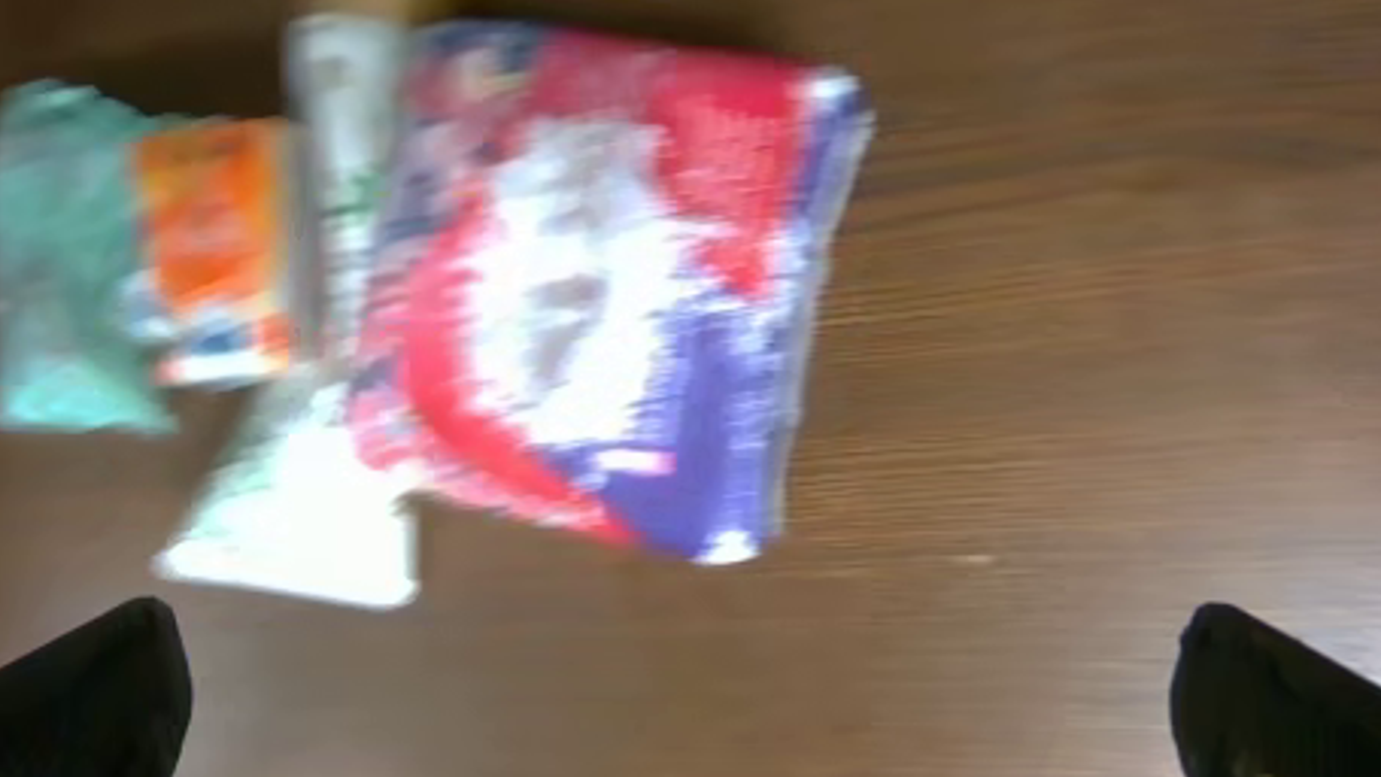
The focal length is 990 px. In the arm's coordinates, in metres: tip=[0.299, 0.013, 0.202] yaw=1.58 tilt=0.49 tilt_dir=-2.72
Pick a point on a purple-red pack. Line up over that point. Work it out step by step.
Purple-red pack: pixel (626, 168)
Spot straight below the gripper: (816, 422)
Error right in the picture: about -0.043 m
Error up in the picture: about 0.070 m
Picture right, in the arm's axes = (cos(yaw), sin(yaw)) = (cos(1.58), sin(1.58)) = (-0.009, 1.000)
Picture up, in the arm's axes = (-sin(yaw), cos(yaw)) = (-1.000, -0.009)
Move = error right * picture right + error up * picture up = -0.043 * (-0.009, 1.000) + 0.070 * (-1.000, -0.009) = (-0.070, -0.044) m
New position = tip + move = (0.299, 0.013) + (-0.070, -0.044) = (0.229, -0.031) m
Length of the move = sqrt((-0.070)^2 + (-0.044)^2) = 0.083 m
Already lined up (within 0.02 m)? 0.083 >= 0.02, so no
